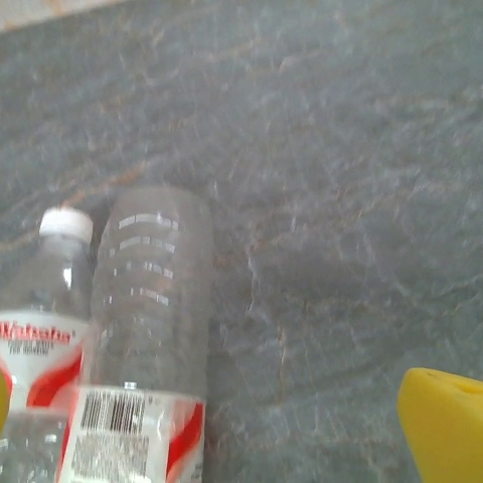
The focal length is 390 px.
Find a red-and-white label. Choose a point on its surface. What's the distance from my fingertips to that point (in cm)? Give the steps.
Where the fingertips would meet: at (202, 386), depth ≈ 9.3 cm
Red-and-white label: at (127, 435), depth ≈ 15.4 cm
Ahead = object depth − fingertip depth = 15.4 − 9.3 = 6.1 cm
Right of the fingertips ≈ -3.0 cm
Down from the fingertips ≈ 4.3 cm
Straight-line distance = √(ahead² + right² + down²) = √(6.1² + (-3.0)² + 4.3²) = 8.0 cm
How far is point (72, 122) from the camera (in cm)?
35.8
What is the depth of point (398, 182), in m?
0.242
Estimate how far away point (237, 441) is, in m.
0.201
